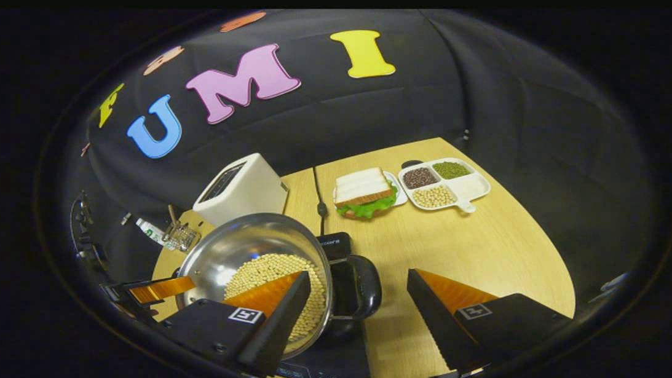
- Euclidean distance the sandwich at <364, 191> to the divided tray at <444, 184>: 14.1 centimetres
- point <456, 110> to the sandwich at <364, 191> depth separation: 25.3 centimetres
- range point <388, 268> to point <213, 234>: 25.2 centimetres
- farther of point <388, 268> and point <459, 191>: point <459, 191>
